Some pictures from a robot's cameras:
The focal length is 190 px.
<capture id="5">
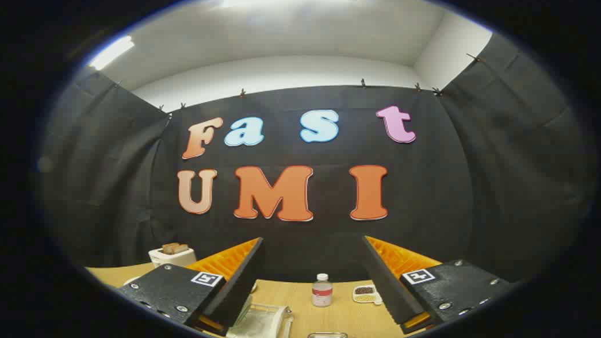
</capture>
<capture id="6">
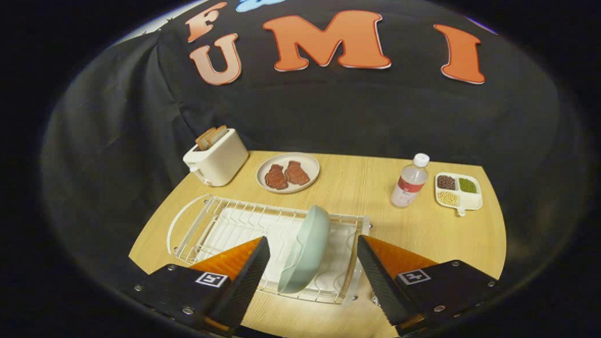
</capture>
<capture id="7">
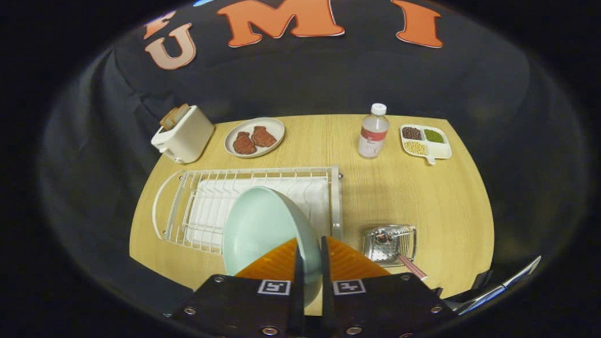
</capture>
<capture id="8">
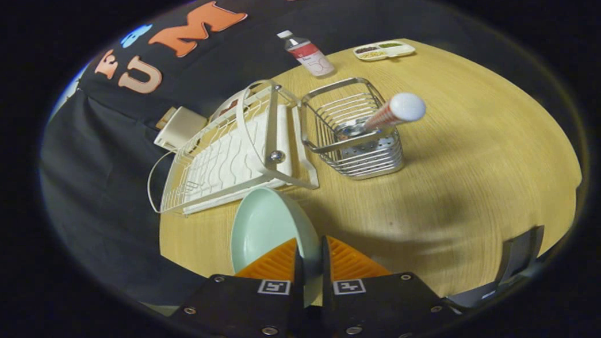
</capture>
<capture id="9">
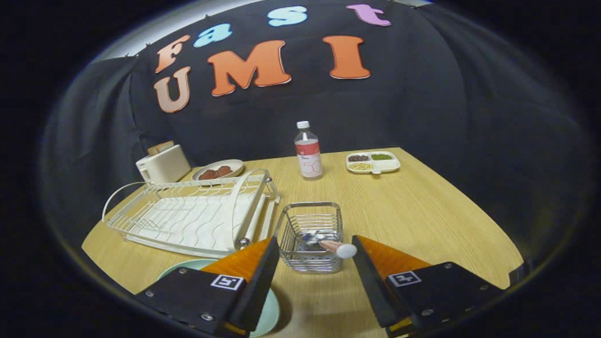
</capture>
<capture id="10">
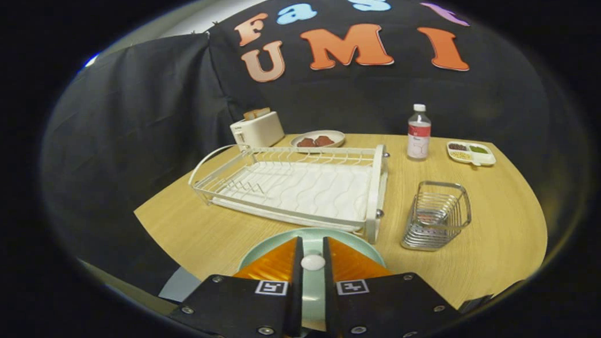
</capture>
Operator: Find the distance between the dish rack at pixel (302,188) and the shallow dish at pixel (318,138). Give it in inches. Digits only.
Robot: 12.2
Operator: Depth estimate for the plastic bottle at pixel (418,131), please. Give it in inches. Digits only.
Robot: 15.1
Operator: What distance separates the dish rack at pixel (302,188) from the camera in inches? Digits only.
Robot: 17.1
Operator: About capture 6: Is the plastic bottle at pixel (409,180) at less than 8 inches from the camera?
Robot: no
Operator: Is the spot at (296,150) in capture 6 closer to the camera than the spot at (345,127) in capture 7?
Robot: no
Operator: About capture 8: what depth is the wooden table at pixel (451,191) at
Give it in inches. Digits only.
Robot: 6.3
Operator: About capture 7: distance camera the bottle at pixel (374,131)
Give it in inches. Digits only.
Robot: 14.4
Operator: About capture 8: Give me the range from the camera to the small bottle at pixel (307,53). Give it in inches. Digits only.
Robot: 13.2
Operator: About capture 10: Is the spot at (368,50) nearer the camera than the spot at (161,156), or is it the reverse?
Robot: spot at (368,50)
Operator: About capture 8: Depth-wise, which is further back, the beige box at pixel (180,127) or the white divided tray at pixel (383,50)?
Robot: beige box
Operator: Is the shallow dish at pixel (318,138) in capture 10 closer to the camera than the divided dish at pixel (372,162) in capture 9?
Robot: no
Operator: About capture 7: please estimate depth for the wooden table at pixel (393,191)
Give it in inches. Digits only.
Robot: 16.2
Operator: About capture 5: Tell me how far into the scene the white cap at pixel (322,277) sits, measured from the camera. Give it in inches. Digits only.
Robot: 15.9
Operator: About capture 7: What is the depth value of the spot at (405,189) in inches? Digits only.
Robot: 16.0
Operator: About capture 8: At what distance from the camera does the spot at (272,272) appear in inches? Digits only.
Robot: 3.6
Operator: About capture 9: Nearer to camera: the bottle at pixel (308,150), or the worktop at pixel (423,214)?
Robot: worktop
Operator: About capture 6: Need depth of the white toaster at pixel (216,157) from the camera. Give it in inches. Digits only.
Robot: 21.1
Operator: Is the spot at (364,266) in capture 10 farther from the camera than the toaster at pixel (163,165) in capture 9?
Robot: no
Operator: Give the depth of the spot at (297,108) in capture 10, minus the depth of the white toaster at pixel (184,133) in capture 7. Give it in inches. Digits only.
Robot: 11.9
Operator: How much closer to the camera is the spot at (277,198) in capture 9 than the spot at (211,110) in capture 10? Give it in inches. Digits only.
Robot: 21.8
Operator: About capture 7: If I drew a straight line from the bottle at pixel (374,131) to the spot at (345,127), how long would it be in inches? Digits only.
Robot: 7.2
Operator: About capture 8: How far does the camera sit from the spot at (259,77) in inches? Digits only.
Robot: 23.9
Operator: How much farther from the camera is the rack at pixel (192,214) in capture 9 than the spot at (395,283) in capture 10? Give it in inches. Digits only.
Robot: 13.2
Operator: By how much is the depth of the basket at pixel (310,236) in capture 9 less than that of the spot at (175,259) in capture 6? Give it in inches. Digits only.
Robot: 4.1
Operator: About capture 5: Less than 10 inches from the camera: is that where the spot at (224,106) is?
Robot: no
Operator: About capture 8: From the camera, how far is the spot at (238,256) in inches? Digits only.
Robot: 9.0
